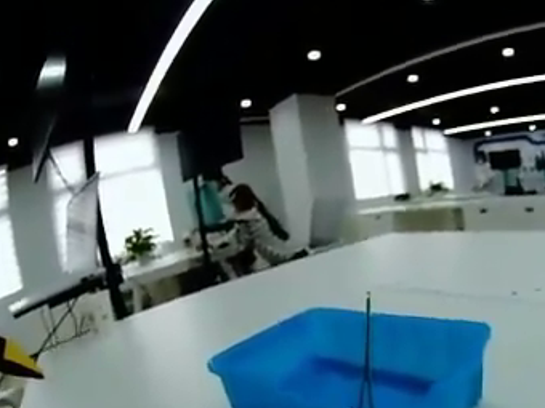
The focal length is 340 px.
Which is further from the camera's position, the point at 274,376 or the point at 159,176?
the point at 159,176

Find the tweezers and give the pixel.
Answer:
(366,346)

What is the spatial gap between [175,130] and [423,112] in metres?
3.872

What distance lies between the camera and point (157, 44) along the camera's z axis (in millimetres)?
2965

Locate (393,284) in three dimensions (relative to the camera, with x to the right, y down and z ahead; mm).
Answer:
(192, 126, 505)

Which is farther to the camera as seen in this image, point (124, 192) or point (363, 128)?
point (363, 128)

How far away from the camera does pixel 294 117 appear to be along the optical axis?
4480 mm

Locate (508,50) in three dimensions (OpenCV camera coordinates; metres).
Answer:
(2.440, -1.987, 2.931)

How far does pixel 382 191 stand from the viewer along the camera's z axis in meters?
5.227

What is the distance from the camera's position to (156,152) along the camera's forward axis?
15.208ft

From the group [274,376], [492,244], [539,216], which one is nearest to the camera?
[274,376]

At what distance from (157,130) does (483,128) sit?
16.470ft

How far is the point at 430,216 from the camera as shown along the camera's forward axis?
331.0cm

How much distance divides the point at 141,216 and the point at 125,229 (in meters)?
0.276

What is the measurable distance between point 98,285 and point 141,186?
4.021 m

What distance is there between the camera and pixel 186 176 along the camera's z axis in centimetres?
217.7

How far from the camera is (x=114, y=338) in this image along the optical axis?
548 millimetres

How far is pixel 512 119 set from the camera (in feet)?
14.617
